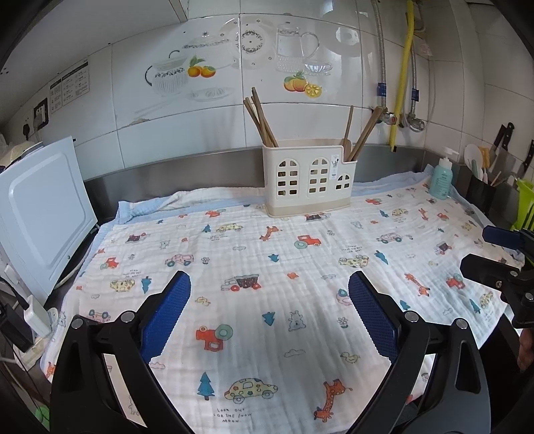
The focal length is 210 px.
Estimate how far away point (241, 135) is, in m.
0.469
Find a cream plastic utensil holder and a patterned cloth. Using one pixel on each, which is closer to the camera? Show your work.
Cream plastic utensil holder: at (308, 178), depth ~ 38.3 cm
Patterned cloth: at (269, 348), depth ~ 18.8 cm
Depths: 18.8 < 38.3
Answer: patterned cloth
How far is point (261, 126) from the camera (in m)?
0.342
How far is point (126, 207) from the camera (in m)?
0.438
